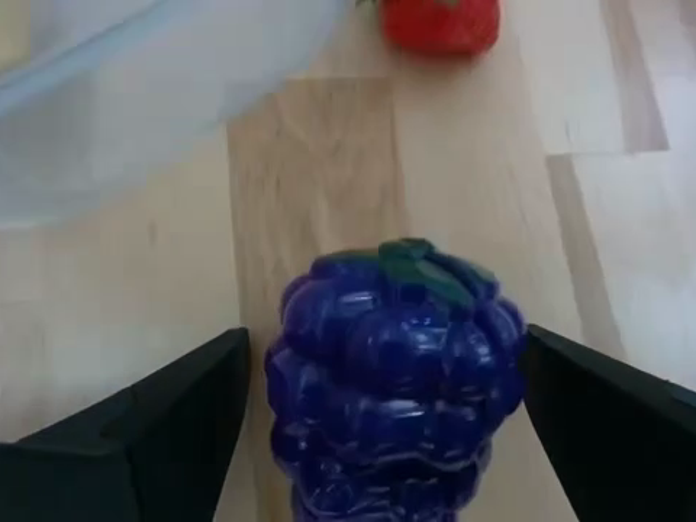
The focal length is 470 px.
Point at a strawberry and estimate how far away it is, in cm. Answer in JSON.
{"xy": [429, 26], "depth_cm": 12.1}
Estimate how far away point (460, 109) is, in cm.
13.6
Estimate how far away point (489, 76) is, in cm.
14.0
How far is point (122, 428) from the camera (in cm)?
6.2
